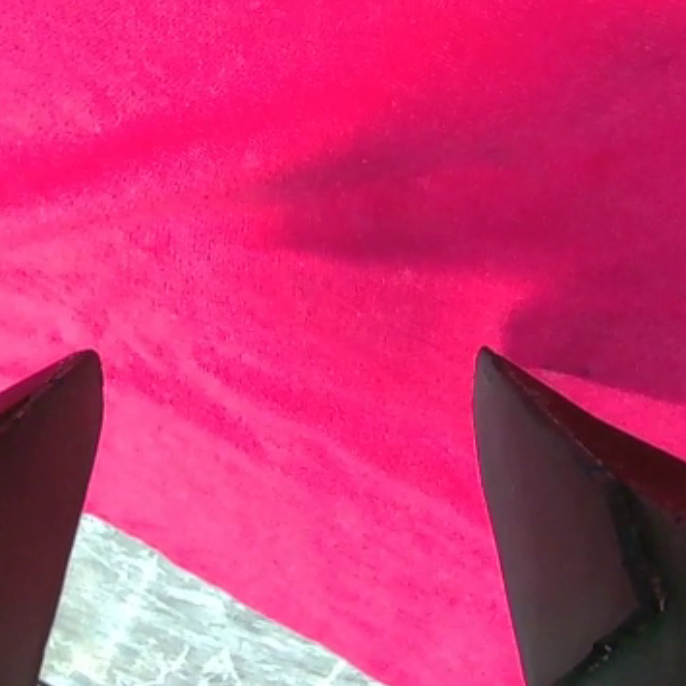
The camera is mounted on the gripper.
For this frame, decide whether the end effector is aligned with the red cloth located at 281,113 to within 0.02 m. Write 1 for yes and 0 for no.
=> 0
